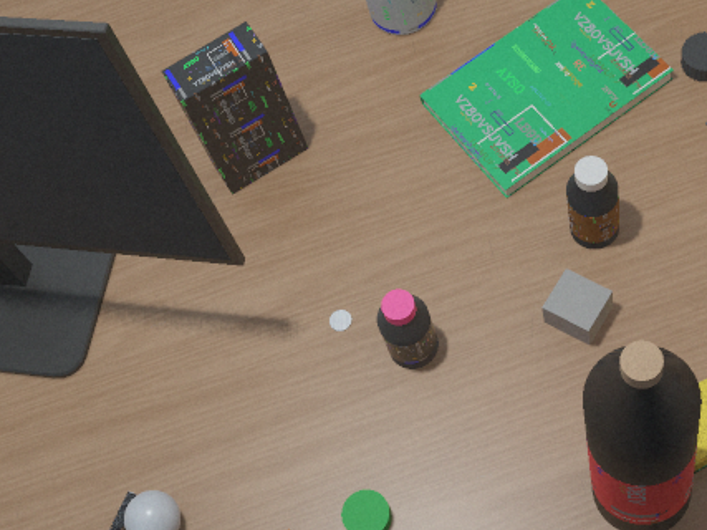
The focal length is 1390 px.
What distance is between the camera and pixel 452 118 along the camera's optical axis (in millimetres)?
1417

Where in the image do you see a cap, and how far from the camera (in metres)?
(704,57), 1.390 metres

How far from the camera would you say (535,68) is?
1.424m

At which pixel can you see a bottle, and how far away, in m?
(641, 436), 1.002 m

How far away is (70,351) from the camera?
1391mm

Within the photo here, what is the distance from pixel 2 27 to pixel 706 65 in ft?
2.427

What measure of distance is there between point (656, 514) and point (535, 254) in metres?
0.304

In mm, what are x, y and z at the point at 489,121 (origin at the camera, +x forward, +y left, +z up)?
(1407, -138, 146)

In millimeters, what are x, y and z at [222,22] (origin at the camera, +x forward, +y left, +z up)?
(1545, 146, 270)

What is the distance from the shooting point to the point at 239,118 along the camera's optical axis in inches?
53.13

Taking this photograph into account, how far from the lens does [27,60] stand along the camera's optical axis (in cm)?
98.1

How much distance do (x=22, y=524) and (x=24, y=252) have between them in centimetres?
28.4

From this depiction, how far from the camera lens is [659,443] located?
1005 mm

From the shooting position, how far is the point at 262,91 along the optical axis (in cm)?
133.6

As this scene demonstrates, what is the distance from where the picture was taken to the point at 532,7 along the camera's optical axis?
147.9cm
